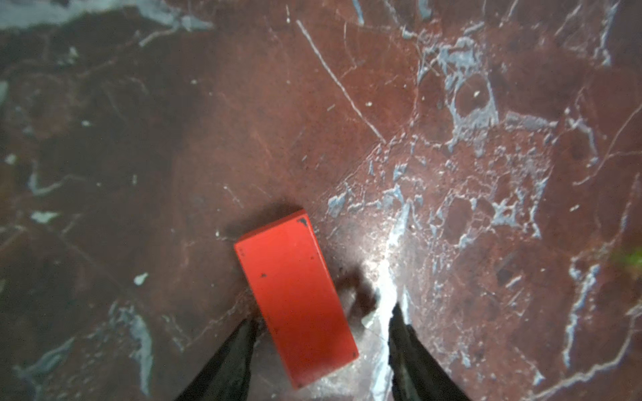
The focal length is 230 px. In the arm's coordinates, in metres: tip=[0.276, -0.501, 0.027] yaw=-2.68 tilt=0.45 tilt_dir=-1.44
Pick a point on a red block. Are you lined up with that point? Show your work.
Red block: at (296, 299)
Where the gripper would land: (320, 326)
Offset right in the image ~ -0.010 m
Offset up in the image ~ 0.015 m
Image right, in the arm's axes = (cos(yaw), sin(yaw)) = (cos(-2.68), sin(-2.68)) = (-0.895, -0.445)
Image up, in the arm's axes = (-sin(yaw), cos(yaw)) = (0.445, -0.895)
Move = offset right * image right + offset up * image up = -0.010 * (-0.895, -0.445) + 0.015 * (0.445, -0.895) = (0.016, -0.009) m
Goal = tip + move = (0.276, -0.501) + (0.016, -0.009) = (0.292, -0.510) m
Distance to move = sqrt(0.016**2 + (-0.009)**2) = 0.018 m
Lined up (within 0.02 m)? 0.018 < 0.02, so yes
